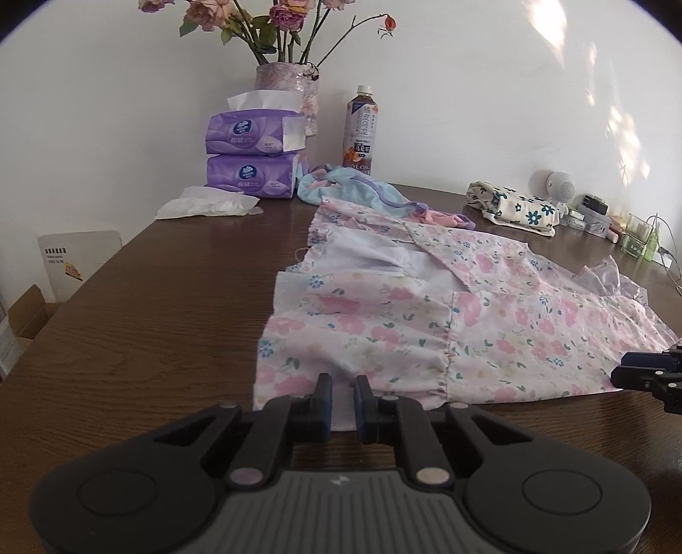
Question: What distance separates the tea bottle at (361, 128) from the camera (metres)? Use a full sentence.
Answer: The picture puts the tea bottle at (361, 128) at a depth of 0.56 m.

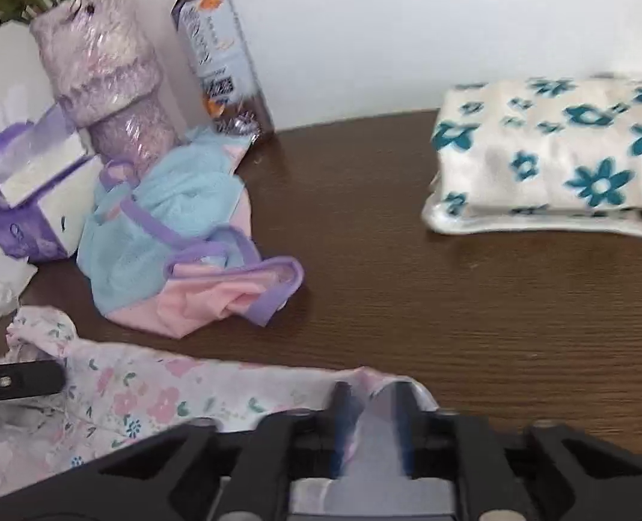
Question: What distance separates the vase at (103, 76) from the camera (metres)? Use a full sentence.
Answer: The picture puts the vase at (103, 76) at a depth of 0.42 m.

